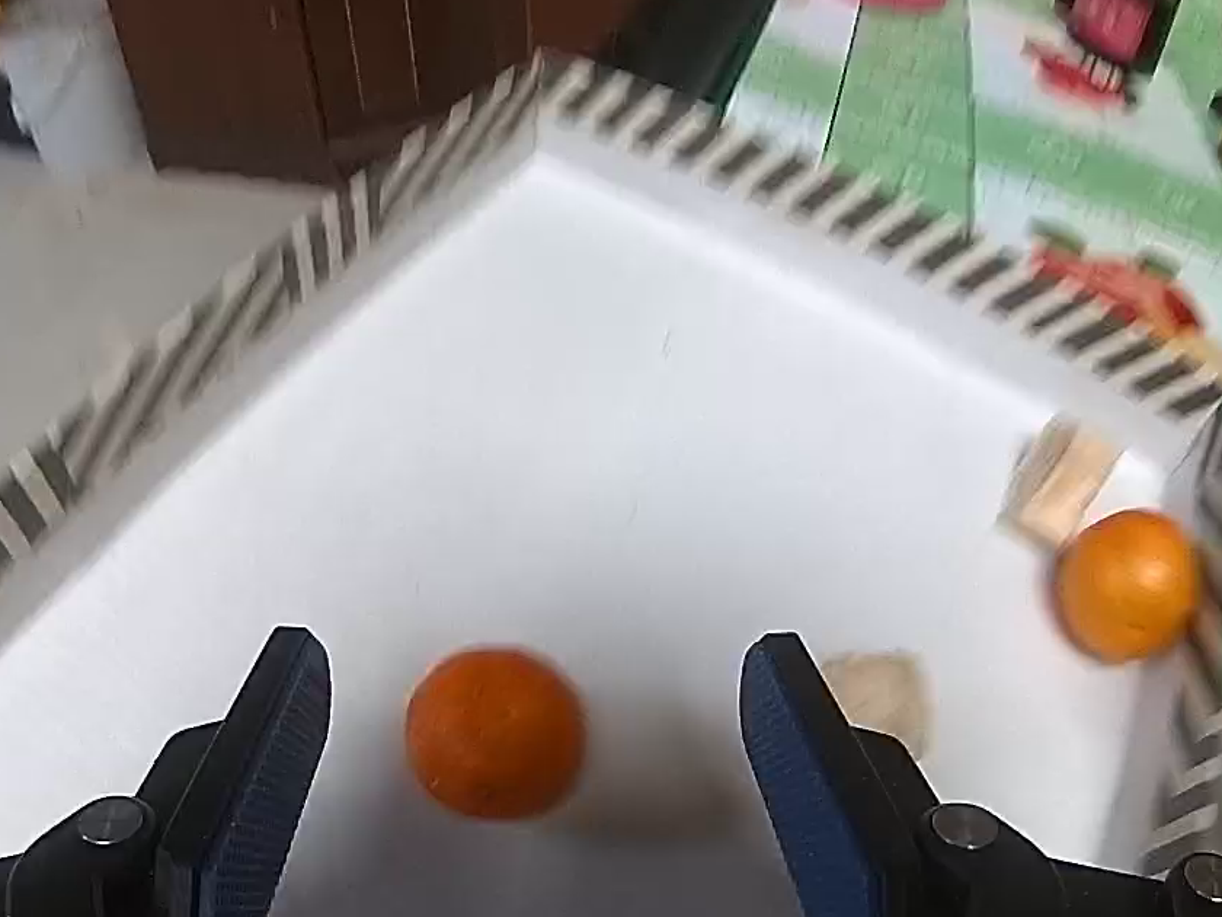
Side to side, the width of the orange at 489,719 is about 3 centimetres.
